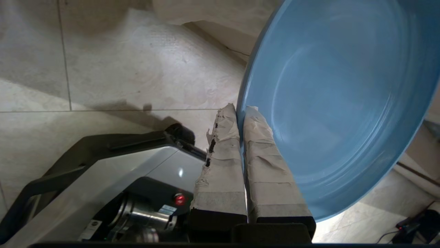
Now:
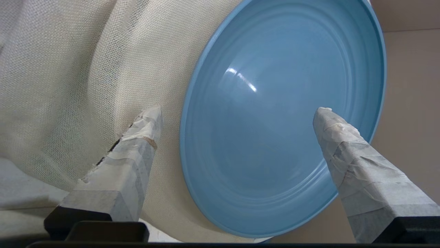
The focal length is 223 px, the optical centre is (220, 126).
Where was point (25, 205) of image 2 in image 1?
[110, 107]
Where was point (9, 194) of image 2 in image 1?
[97, 96]
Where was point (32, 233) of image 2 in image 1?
[118, 133]
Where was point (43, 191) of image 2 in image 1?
[122, 95]
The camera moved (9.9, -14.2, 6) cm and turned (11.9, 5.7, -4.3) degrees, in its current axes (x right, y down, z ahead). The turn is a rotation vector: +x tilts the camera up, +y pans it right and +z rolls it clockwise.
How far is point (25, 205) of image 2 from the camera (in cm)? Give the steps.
Same point in image 1: (110, 107)
Lens distortion: small
With the camera's turn undone = (110, 107) rotated by (-11.9, -5.7, 4.3) degrees = (81, 144)
Disparity in y = 144 - 205 = -61 px
Pixels from centre = 144 - 126 = 18 px
Depth = (focal length * move down - pixels from centre * move ahead) / disparity = (223 * (-14.2) - 18 * 6) / (-61) = (-3166.6 - 108) / (-61) = -3274.6 / (-61) = 53.7 cm
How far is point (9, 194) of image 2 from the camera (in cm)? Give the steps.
Same point in image 1: (97, 96)
Lens distortion: small
With the camera's turn undone = (97, 96) rotated by (-11.9, -5.7, 4.3) degrees = (69, 132)
Disparity in y = 132 - 194 = -62 px
Pixels from centre = 132 - 126 = 6 px
Depth = (focal length * move down - pixels from centre * move ahead) / disparity = (223 * (-14.2) - 6 * 6) / (-62) = (-3166.6 - 36) / (-62) = -3202.6 / (-62) = 51.7 cm
